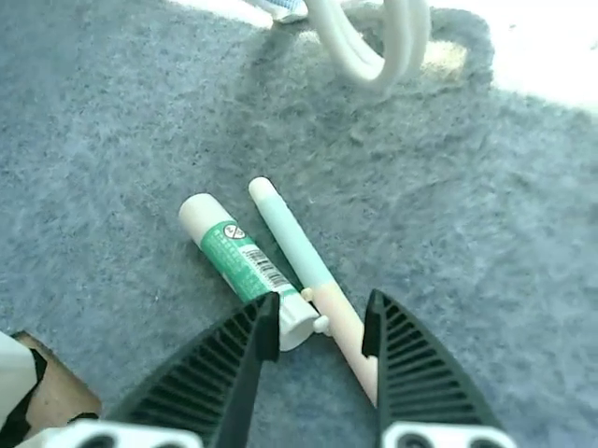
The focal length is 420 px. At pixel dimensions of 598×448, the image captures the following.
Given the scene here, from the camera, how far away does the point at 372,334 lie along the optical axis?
0.380 feet

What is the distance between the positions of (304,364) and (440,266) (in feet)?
0.209

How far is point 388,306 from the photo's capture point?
0.120 metres

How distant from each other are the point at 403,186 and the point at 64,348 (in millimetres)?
172

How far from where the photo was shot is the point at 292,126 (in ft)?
0.679

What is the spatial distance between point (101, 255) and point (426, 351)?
17.6 cm

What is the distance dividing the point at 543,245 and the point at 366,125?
0.089 meters

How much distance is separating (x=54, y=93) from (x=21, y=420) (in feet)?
0.691

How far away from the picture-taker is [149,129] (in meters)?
0.239

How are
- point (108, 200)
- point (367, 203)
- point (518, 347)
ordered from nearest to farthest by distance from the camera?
point (518, 347), point (367, 203), point (108, 200)

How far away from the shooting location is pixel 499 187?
163mm

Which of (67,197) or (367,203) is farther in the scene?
(67,197)

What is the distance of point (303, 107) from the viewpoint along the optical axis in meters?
0.209

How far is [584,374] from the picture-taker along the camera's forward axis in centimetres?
13.2

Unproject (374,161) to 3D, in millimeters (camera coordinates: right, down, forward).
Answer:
(28, -27, 185)

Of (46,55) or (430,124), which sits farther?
(46,55)

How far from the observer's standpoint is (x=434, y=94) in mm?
188

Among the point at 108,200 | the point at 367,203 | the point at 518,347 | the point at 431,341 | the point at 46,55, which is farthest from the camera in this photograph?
the point at 46,55

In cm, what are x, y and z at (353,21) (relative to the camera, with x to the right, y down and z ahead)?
(2.2, -10.6, 22.0)

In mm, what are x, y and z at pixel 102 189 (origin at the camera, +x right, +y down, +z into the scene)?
(-114, -19, 232)

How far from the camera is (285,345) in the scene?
0.152 m

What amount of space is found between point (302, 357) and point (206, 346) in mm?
68

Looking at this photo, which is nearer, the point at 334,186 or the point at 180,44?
the point at 334,186
